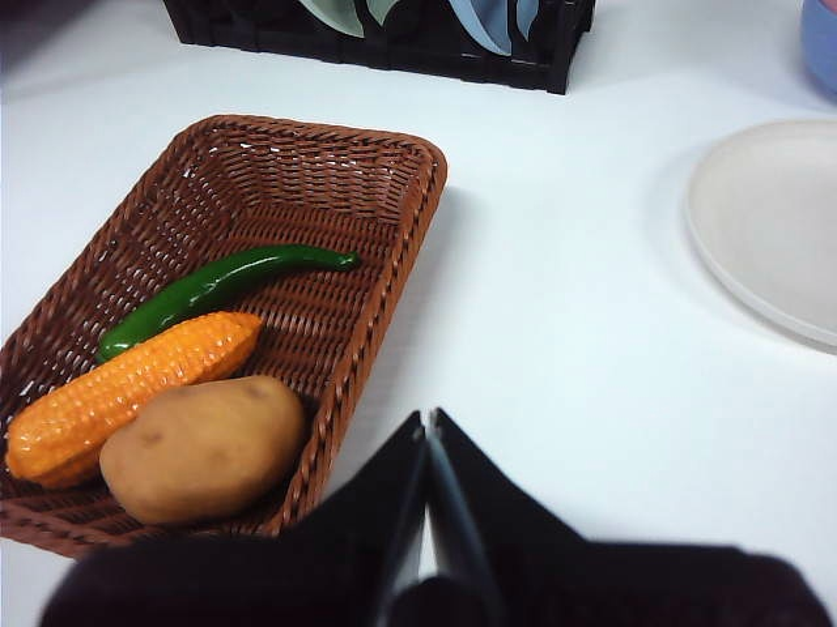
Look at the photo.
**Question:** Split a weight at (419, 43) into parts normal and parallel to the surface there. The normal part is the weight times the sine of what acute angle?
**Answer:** 88°

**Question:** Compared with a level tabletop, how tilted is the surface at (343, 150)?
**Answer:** 71°

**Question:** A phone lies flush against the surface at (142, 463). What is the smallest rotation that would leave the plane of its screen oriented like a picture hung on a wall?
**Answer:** 75°

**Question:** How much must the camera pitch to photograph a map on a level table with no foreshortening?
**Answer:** 37°

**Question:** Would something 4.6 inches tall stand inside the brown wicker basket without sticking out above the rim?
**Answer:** no

